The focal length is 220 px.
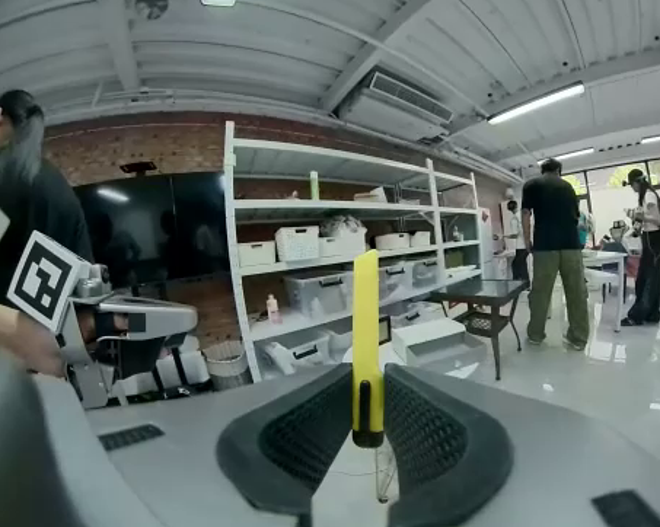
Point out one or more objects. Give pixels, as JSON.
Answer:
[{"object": "yellow utility knife", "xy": [364, 316]}]

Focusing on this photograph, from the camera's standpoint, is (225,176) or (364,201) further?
(364,201)

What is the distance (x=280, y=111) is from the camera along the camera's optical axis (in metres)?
2.05

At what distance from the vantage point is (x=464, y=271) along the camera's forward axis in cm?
244.6

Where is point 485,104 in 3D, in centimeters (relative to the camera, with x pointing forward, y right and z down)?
(210.1, 198.9, -218.0)

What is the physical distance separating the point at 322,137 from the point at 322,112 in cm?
28.6

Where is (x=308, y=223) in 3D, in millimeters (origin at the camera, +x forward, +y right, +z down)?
(2219, -224, -401)

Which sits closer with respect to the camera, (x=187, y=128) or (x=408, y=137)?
(x=187, y=128)

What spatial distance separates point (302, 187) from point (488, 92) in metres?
2.60

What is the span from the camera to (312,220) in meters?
2.23

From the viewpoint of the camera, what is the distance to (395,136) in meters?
2.66

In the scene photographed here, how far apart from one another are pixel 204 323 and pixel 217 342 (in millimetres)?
209

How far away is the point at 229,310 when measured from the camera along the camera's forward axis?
6.393 feet

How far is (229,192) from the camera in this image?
4.465 ft

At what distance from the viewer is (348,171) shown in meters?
2.10

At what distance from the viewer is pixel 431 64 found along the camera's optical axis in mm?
1654

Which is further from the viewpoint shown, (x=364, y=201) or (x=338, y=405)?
(x=364, y=201)

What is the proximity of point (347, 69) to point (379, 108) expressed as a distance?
54.0 centimetres
